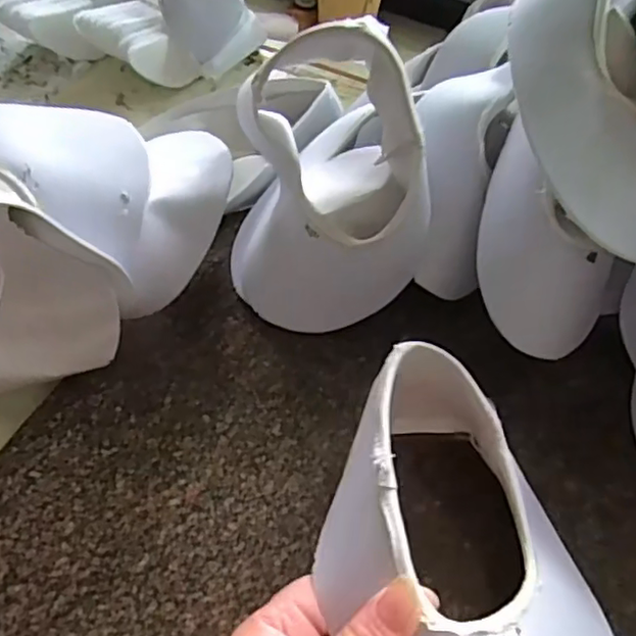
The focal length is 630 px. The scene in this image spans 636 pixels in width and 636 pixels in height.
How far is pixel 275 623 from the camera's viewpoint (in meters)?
0.254

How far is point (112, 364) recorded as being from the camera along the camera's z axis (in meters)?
0.370

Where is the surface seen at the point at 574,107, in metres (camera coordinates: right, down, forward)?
(0.120, -0.099, 0.297)

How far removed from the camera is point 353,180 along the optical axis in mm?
371

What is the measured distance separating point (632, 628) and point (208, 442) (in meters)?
0.229

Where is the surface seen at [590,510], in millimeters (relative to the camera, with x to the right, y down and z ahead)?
(144, 102, 336)

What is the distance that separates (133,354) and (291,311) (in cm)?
9.7

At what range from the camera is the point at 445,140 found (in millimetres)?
363

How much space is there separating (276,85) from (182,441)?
278 millimetres

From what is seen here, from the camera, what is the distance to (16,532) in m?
0.313

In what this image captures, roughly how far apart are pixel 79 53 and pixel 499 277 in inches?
16.38

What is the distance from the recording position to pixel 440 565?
1.040 feet

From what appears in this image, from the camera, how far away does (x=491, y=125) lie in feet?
1.181

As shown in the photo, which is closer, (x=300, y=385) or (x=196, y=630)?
(x=196, y=630)

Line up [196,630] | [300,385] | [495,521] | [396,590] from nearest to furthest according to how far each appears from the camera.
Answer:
[396,590] < [196,630] < [495,521] < [300,385]

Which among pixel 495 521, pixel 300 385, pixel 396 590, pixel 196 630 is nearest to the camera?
pixel 396 590

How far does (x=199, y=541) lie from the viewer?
0.316 meters

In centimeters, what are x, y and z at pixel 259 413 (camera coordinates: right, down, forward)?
(-3.3, 5.4, 35.8)

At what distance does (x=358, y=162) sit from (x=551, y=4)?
0.132 meters

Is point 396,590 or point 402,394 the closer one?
point 396,590

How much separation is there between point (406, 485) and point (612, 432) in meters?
0.126

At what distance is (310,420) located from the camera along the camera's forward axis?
0.358 meters
